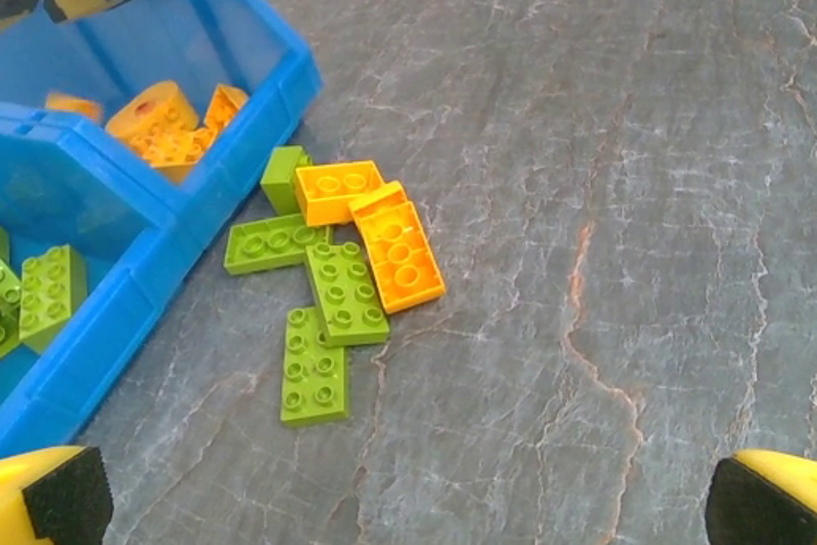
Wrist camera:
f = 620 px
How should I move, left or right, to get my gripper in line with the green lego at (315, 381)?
Left
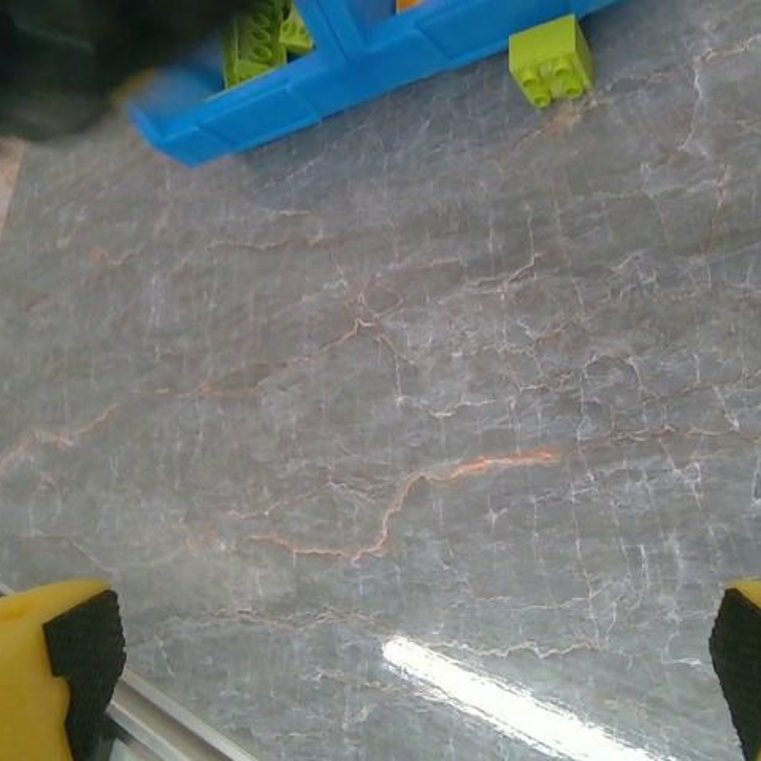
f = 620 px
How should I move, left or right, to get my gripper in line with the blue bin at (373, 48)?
Left
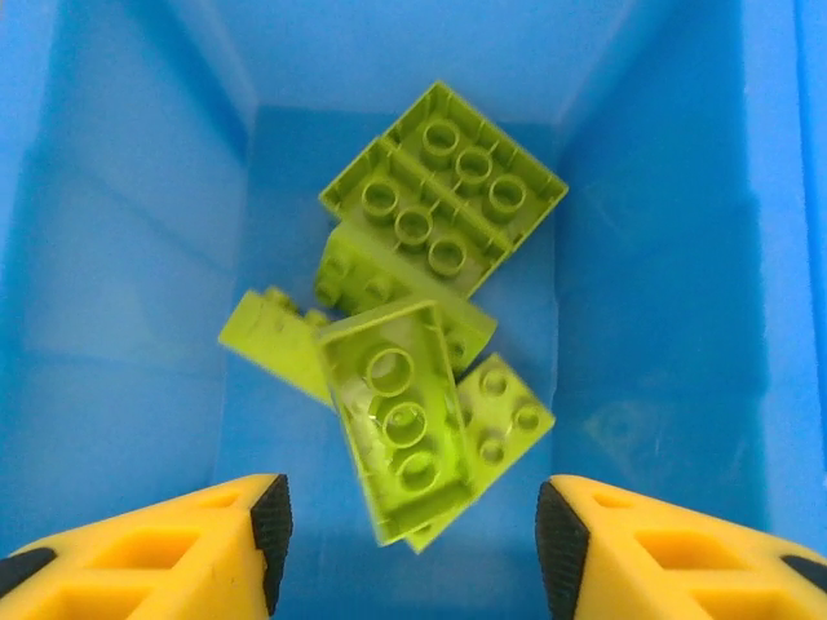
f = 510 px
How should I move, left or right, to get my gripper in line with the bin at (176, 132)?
Left
